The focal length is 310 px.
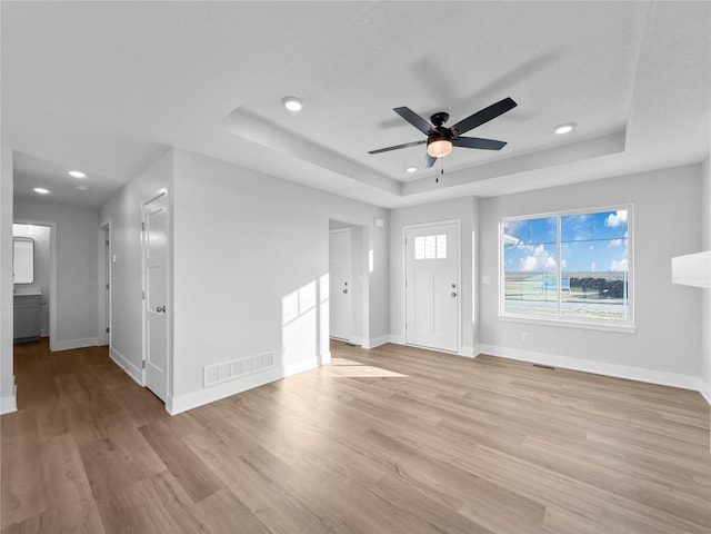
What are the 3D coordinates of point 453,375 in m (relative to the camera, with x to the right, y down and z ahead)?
(1.23, 1.35, 3.92)

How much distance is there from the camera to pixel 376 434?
254cm

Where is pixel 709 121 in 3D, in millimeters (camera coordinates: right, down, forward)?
(2760, -1131, 2451)

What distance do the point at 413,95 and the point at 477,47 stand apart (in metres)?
0.58

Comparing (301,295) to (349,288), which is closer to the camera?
(301,295)

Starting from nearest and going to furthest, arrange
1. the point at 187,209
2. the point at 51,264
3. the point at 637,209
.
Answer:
the point at 187,209 < the point at 637,209 < the point at 51,264

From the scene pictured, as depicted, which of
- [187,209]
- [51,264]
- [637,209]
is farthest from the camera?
[51,264]

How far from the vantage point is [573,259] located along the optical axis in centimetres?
421

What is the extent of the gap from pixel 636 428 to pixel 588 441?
1.83 feet

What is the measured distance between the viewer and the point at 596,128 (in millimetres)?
2988

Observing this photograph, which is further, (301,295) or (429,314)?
(429,314)

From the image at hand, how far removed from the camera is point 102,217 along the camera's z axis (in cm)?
525

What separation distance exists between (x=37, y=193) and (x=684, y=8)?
678 cm

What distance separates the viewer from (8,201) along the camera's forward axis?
9.55 ft

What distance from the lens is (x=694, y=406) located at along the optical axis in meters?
2.99

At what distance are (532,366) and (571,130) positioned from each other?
9.58 ft

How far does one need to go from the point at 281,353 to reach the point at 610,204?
14.6 ft

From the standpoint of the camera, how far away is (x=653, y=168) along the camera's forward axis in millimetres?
3559

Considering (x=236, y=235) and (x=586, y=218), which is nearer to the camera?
(x=236, y=235)

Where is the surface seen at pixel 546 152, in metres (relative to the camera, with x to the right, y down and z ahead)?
(2.11, -1.26, 3.48)

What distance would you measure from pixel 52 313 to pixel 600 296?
8089 millimetres

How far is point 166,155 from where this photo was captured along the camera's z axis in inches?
122

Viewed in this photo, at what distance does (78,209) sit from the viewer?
5.36 metres
